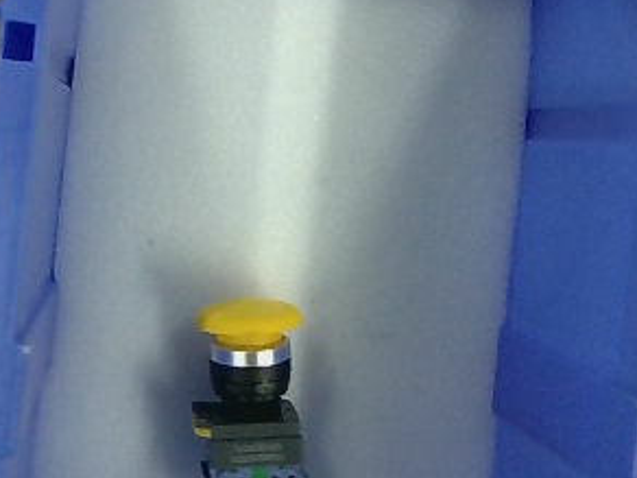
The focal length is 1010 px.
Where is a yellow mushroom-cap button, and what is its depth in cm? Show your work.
Location: (238, 321)
Opposite edges: (199, 325), (297, 325)
Apparent size = 297 − 199 = 98 px
True size ≈ 3.5 cm
Distance from the camera = focal length × true size / apparent size = 1010 × 3.5 / 98 = 36.1 cm
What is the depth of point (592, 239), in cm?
33.3
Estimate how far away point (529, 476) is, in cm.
35.9
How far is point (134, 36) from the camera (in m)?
0.378
